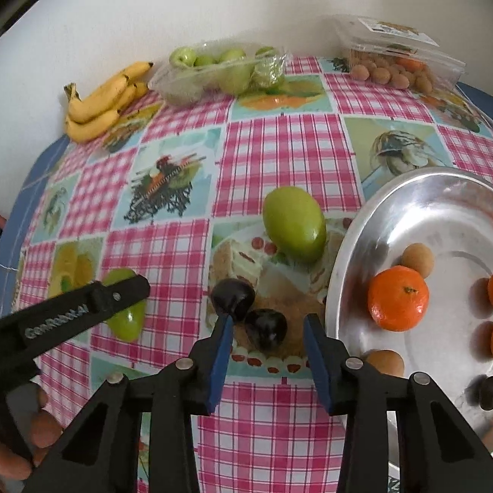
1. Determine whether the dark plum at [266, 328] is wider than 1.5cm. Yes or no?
yes
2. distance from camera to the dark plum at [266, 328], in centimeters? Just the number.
13.0
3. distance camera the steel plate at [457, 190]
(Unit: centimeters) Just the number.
13.6
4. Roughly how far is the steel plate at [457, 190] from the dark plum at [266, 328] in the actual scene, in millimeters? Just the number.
185
